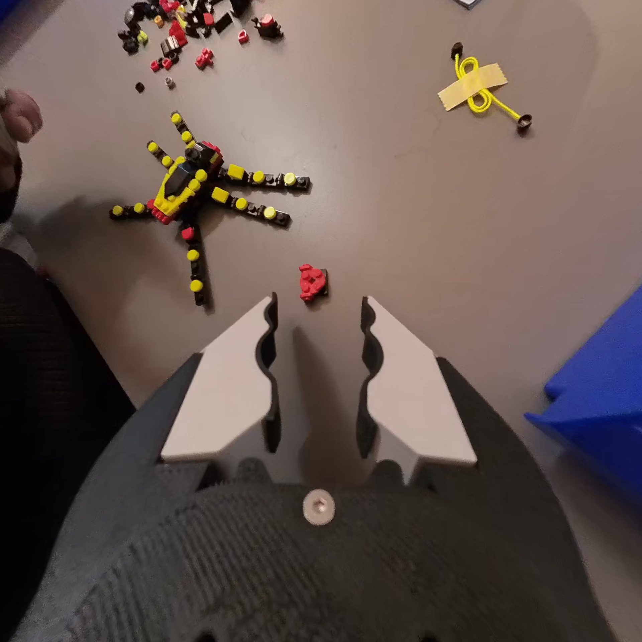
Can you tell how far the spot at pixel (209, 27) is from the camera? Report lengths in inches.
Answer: Approximately 9.3 inches.
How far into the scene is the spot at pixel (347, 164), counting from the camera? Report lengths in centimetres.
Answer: Somewhere near 17.6 centimetres.
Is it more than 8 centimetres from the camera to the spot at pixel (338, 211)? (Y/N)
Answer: Y.
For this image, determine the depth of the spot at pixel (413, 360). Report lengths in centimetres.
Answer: Estimated at 9.0 centimetres.
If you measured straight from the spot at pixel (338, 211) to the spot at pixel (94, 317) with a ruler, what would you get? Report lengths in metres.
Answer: 0.209 metres or so.
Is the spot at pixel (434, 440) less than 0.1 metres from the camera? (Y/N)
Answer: Y.
